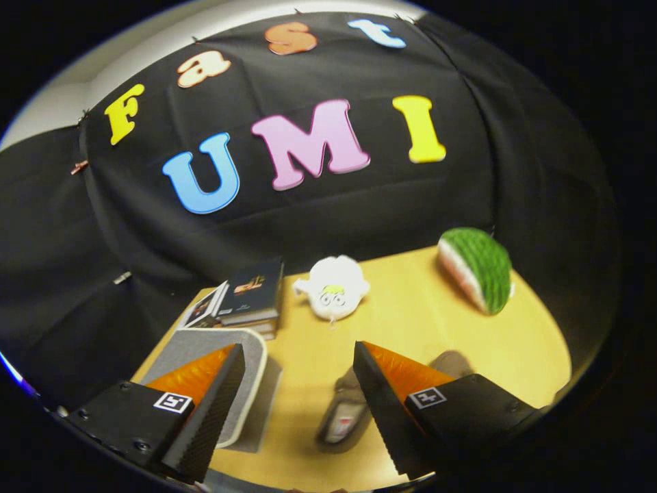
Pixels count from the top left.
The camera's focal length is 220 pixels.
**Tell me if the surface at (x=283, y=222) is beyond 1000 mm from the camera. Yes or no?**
No.

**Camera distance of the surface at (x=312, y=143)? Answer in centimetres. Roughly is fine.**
70 cm.

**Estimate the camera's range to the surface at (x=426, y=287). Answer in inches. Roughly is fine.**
22 in.

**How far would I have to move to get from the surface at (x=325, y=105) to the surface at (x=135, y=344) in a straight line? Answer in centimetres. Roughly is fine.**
146 cm.

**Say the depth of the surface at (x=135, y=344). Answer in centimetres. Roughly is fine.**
69 cm.

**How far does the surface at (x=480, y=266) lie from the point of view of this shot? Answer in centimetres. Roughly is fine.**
41 cm.

